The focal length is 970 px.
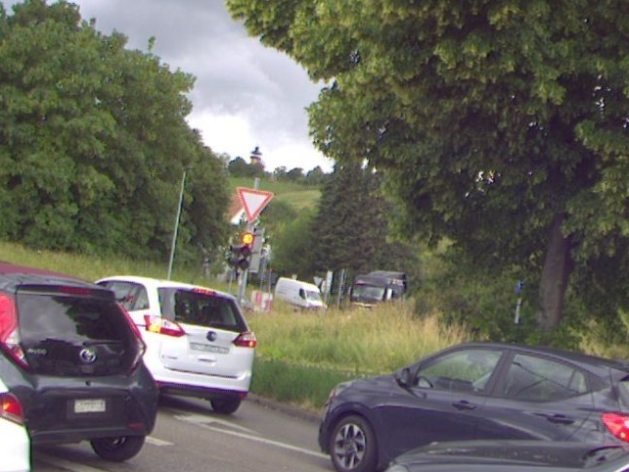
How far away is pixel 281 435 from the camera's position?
11.8 m

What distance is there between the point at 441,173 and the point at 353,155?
127 cm

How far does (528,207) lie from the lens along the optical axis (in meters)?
14.2

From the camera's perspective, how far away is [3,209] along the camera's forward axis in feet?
200

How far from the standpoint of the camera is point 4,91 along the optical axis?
204ft

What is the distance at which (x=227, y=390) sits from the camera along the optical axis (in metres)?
12.6

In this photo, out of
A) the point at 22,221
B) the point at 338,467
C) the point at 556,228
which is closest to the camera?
the point at 338,467

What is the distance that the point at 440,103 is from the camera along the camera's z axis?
1088 centimetres

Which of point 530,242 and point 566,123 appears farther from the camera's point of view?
point 530,242

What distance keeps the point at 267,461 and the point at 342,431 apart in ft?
2.57

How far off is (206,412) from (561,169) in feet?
18.4

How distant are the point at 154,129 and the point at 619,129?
194 feet

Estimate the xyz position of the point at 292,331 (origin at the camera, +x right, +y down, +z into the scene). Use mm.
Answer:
(-628, 2795, 29256)

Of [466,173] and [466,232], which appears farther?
[466,232]

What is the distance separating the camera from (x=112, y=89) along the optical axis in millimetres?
64210

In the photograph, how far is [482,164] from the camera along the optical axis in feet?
38.8

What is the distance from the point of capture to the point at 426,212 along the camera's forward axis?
15.7 m

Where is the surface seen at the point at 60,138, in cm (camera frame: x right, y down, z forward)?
(-1553, -566, 6194)

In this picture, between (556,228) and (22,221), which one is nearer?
(556,228)

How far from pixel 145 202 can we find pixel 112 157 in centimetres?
457

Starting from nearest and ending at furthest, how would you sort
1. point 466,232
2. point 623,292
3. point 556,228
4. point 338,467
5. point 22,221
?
point 338,467 → point 556,228 → point 623,292 → point 466,232 → point 22,221

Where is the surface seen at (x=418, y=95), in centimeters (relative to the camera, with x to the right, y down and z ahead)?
(123, -157, 1139)

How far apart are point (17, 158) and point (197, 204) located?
1750cm
